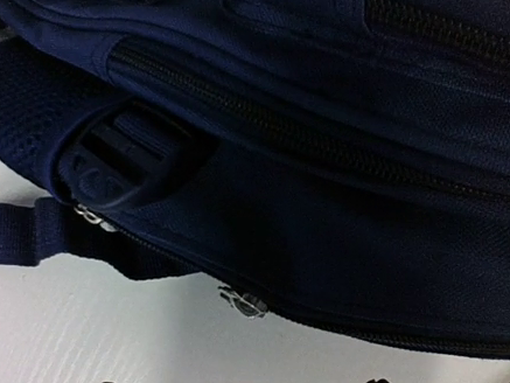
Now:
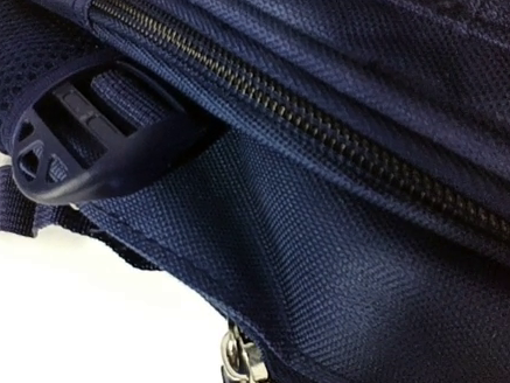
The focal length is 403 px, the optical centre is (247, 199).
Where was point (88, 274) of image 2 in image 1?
[115, 322]
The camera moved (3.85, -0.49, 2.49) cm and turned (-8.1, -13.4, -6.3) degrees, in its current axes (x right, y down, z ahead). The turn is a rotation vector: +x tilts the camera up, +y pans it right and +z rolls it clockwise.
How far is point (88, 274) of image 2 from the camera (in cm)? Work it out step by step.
In image 1: (115, 322)
Lens distortion: too large to triangulate
Estimated depth ~ 13.8 cm
